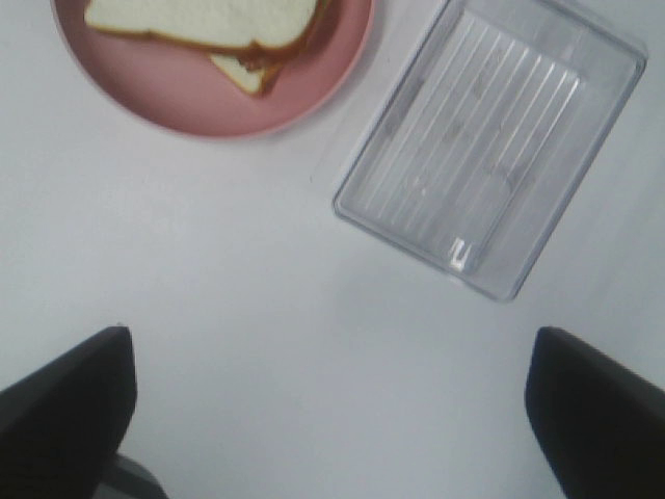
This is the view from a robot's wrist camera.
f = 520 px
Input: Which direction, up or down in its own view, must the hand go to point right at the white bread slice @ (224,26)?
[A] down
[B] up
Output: B
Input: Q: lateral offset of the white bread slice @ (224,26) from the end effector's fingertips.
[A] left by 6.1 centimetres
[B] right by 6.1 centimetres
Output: A
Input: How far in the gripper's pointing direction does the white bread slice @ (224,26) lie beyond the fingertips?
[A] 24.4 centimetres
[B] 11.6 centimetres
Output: A
